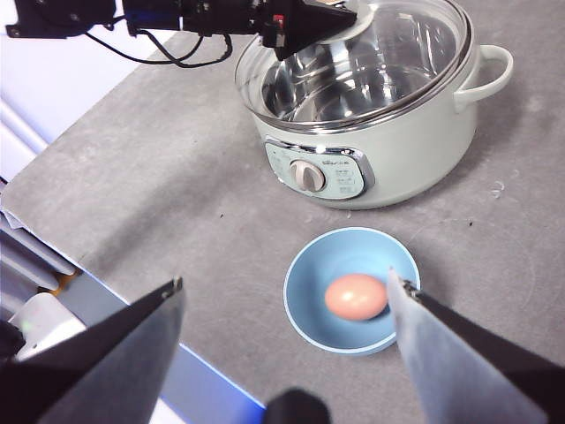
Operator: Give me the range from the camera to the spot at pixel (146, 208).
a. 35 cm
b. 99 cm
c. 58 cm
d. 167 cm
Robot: c.
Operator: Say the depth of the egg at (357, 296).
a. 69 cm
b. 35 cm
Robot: b.
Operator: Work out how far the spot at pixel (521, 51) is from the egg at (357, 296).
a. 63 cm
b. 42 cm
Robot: b.
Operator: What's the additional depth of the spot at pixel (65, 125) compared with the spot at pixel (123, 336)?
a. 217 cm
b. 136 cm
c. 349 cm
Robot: b.
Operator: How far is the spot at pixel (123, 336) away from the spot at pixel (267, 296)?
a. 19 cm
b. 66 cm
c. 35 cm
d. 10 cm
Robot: c.
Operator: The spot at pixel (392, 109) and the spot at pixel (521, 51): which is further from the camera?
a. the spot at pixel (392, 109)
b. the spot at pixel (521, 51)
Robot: b.
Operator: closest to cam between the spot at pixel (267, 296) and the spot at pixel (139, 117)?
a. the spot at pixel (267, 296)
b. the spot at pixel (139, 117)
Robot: a.
